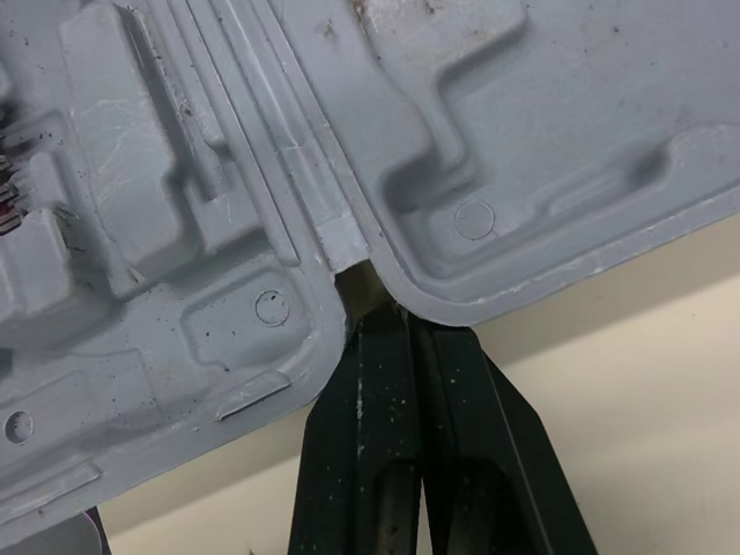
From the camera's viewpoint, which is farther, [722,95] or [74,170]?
[74,170]

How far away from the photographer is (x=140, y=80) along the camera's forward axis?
0.099m

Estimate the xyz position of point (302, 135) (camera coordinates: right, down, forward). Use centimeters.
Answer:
(-1.4, -2.9, 9.1)

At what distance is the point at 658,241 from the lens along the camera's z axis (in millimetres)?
75

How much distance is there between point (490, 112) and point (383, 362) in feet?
0.196

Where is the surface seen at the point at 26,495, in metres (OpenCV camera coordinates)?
(-0.068, 0.042, 0.088)

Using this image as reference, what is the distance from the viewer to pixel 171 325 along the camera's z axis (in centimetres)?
10.0

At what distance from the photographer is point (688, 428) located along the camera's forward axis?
0.302ft

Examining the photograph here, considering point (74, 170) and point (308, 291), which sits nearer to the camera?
point (308, 291)

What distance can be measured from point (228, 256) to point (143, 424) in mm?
42

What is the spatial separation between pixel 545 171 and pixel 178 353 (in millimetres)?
88

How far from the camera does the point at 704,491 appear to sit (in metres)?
0.090

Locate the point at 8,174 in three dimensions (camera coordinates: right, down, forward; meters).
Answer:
(-0.090, -0.027, 0.110)

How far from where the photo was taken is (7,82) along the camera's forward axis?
0.378 feet

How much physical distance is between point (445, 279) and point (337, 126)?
0.038 meters

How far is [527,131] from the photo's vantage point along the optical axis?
0.310ft

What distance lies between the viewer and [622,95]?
0.090 meters

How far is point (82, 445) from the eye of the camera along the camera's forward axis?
96 millimetres

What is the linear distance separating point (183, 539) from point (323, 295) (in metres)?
0.070

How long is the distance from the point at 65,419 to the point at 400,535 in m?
0.085
